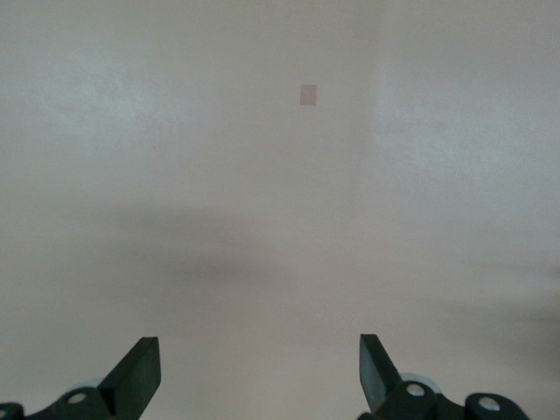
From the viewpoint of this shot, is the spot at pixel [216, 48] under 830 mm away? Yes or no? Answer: yes
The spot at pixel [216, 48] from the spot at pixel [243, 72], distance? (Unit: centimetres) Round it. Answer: approximately 5 cm
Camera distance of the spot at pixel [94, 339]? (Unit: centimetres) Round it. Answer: approximately 58 cm
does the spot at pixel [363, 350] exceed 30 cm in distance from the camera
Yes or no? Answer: no
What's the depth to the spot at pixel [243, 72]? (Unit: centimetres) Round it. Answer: approximately 51 cm
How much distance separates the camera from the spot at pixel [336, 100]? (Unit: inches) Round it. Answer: approximately 20 in
